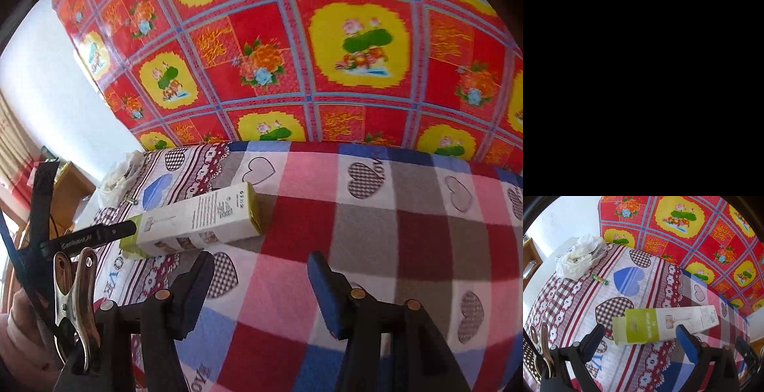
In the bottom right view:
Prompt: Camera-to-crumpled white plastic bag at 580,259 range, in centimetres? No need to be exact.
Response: ~18 cm.

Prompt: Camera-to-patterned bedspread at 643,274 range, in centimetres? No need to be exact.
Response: ~23 cm.

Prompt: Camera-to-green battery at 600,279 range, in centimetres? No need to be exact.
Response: ~19 cm.

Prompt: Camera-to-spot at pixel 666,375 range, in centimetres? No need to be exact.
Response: ~13 cm.

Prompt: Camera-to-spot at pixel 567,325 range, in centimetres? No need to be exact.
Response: ~14 cm.

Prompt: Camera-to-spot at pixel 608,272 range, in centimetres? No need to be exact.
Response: ~21 cm.

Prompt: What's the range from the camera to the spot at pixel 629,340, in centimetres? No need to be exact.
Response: ~12 cm.

